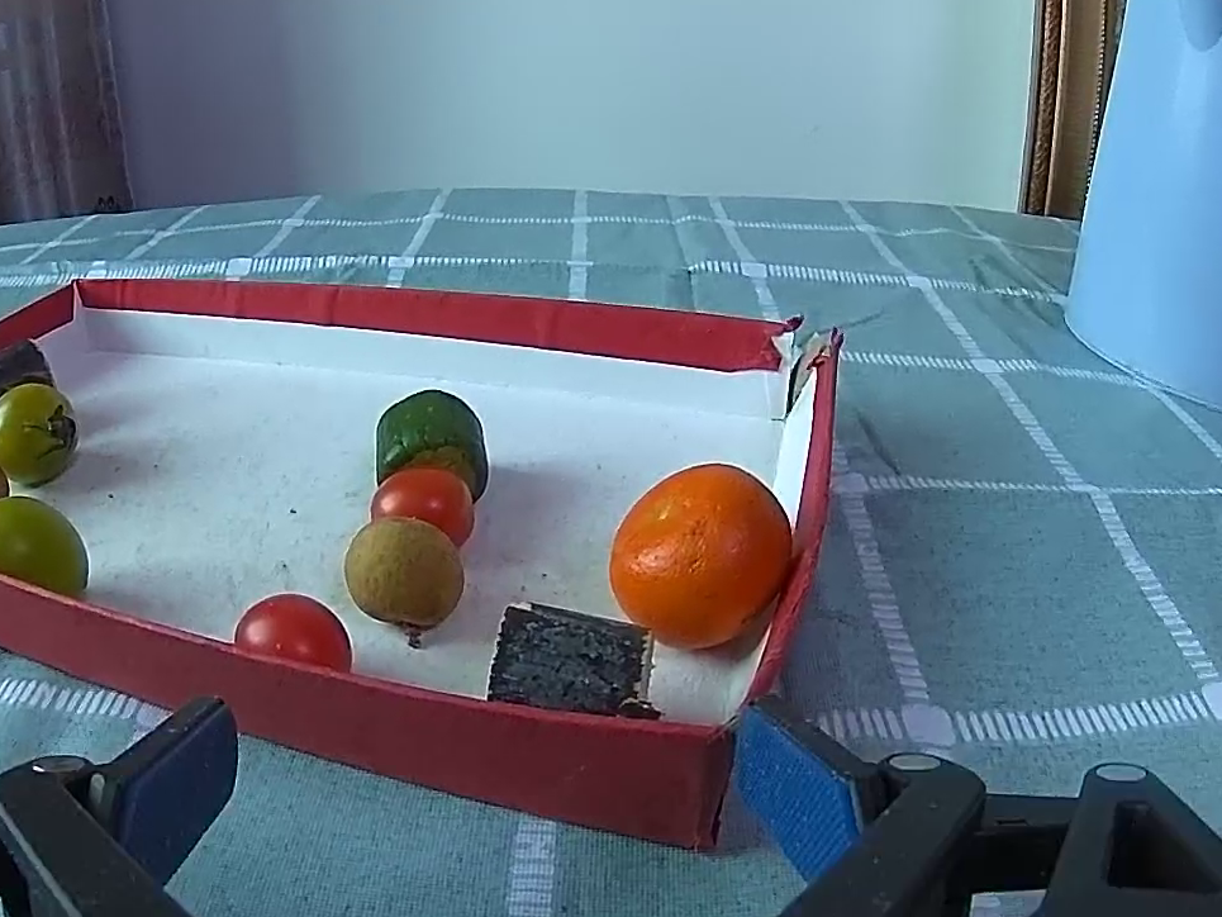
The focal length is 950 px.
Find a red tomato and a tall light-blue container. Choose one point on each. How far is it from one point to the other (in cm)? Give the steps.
Red tomato: at (290, 626), depth ≈ 20.5 cm
Tall light-blue container: at (1218, 221), depth ≈ 31.1 cm
Gap across the image ≈ 39.0 cm
Depth gap = 31.1 - 20.5 = 10.6 cm
Total distance = sqrt(gap across the image^2 + depth gap^2) = sqrt(39.0^2 + 10.6^2) = 40.4 cm
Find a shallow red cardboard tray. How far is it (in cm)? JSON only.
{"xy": [656, 780], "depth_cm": 16.6}
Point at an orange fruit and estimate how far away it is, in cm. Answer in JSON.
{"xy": [704, 551], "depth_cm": 20.5}
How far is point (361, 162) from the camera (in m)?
1.200
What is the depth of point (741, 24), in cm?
95.0
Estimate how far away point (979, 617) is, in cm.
23.0
